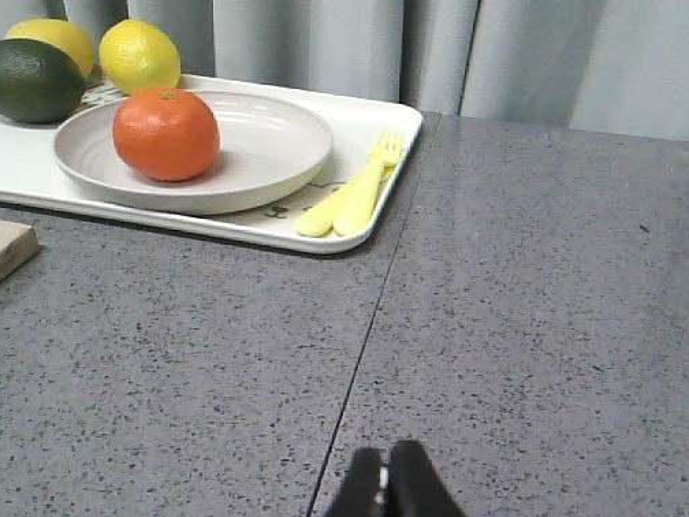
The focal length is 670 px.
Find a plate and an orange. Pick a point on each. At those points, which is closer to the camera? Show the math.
Plate: pixel (276, 144), depth ≈ 55.8 cm
Orange: pixel (164, 129), depth ≈ 45.3 cm
Comparison: 45.3 < 55.8
Answer: orange
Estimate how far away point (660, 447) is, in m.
0.31
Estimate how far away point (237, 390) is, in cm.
32.7
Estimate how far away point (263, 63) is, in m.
0.69
